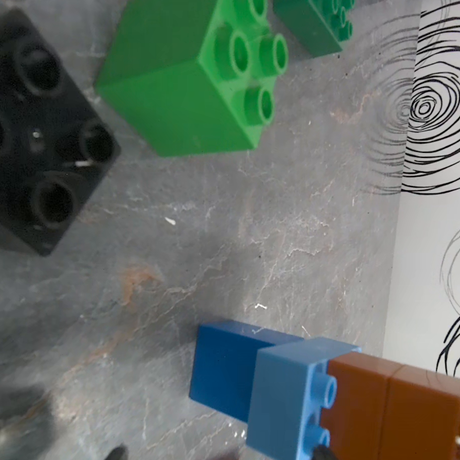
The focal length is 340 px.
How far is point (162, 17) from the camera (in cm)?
8.9
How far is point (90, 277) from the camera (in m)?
0.102
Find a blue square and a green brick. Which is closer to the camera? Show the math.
Blue square: pixel (293, 389), depth ~ 10.7 cm
Green brick: pixel (195, 64), depth ~ 7.7 cm
Depths: 7.7 < 10.7
Answer: green brick
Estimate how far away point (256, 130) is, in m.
0.100
